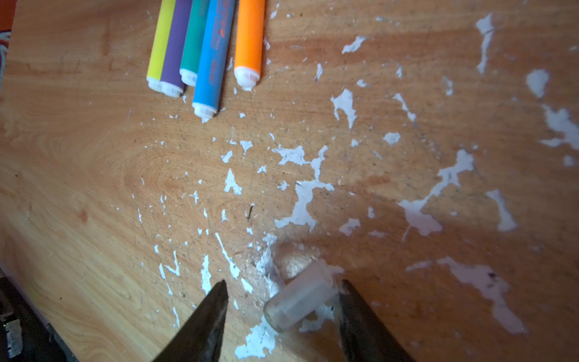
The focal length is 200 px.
Could you estimate how far the spot at <212, 198> is from the camera, in meters? Just the number.
0.136
Tell me how far into the scene the spot at <428, 306> sits, measured from the camera. Report lengths in meters. Just the number.
0.084
What's the camera's distance to the spot at <321, 104>, in meters? Just the number.
0.110
The spot at <143, 239> and the spot at <510, 294>: which is further from the camera?
spot at <143, 239>
